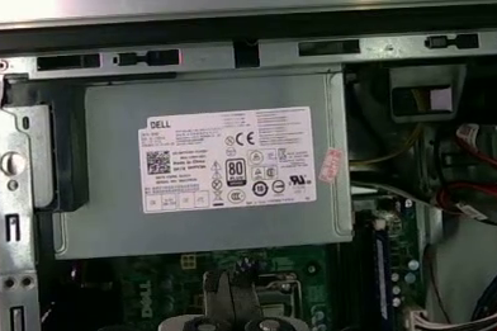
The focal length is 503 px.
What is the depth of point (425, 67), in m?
0.228
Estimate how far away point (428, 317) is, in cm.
34.3
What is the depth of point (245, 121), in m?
0.223
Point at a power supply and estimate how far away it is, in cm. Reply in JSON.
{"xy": [211, 166], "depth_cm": 22.3}
